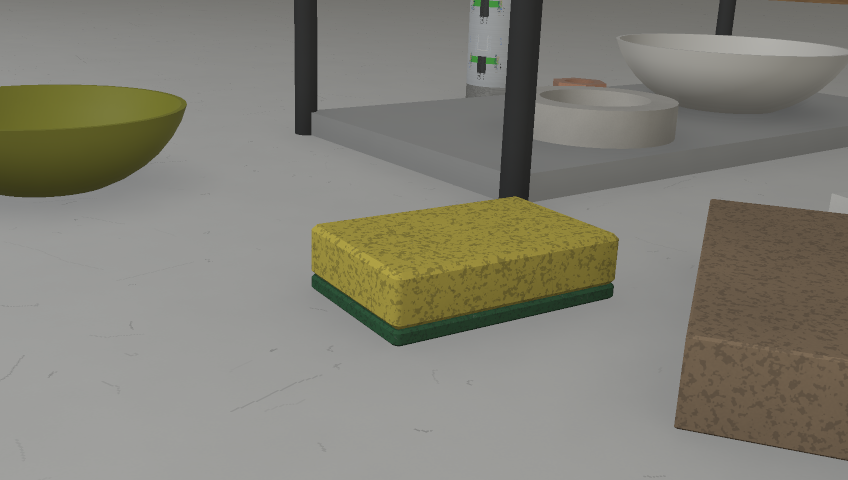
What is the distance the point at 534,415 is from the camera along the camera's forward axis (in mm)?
272

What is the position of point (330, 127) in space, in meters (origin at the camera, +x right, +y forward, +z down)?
(-0.067, 0.645, -0.080)

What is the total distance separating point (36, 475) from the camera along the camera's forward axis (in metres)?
0.232

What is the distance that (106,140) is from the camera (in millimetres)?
453

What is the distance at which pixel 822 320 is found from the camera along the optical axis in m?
0.272

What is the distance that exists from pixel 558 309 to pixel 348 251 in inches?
3.37

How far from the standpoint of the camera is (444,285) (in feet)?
1.043

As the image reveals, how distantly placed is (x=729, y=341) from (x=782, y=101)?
1.669 feet

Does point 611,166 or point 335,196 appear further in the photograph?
point 611,166

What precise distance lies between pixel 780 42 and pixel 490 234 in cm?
57.2

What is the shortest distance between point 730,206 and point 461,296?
0.145 m

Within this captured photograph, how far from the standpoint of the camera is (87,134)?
444 mm

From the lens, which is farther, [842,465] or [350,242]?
[350,242]

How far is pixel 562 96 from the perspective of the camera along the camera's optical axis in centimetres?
65.4

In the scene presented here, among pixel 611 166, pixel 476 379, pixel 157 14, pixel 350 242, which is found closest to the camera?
pixel 476 379

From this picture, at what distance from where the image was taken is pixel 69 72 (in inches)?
37.05

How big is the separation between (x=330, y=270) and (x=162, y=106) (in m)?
0.253

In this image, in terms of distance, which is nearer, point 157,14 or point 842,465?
point 842,465

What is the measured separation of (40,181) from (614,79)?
0.735 m

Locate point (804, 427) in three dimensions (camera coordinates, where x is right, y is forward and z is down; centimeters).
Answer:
(10.7, 25.3, 5.3)

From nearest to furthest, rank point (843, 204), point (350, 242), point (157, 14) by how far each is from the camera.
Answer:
1. point (350, 242)
2. point (843, 204)
3. point (157, 14)

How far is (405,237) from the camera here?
347 mm

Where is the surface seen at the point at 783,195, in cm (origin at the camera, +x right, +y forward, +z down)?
(21.6, 54.3, -2.7)
